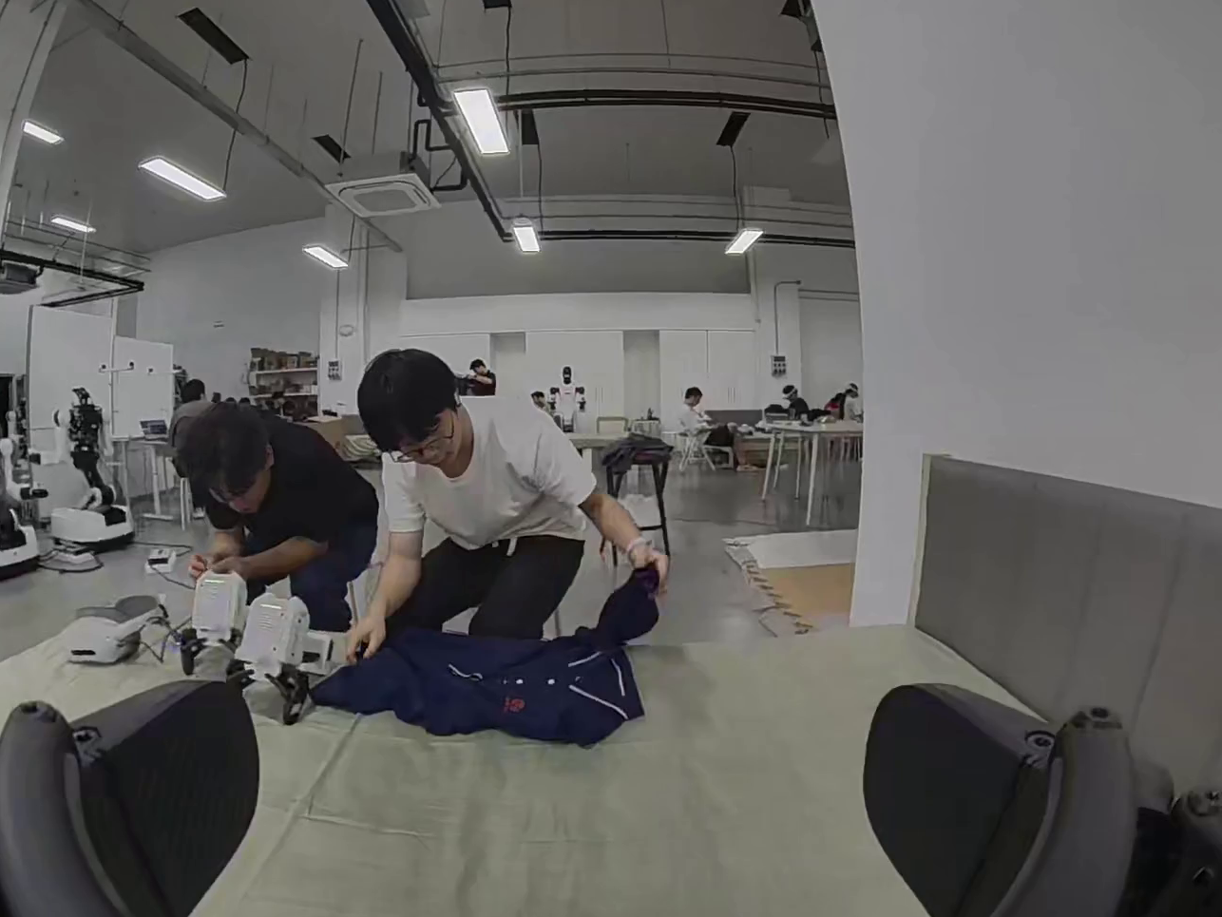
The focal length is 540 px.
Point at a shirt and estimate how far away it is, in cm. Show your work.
Position in the image: (525, 481)
Edge pixels: (384, 479), (588, 464)
Span in pixels = sqrt((588 - 384)^2 + (479 - 464)^2) = 205 px
Real span: about 48.5 cm
Depth = focal length * real span / span in pixels = 540 * 48.5 / 205 = 127.8 cm
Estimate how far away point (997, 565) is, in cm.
73.2
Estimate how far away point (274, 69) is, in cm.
511.3
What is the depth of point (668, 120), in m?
7.25
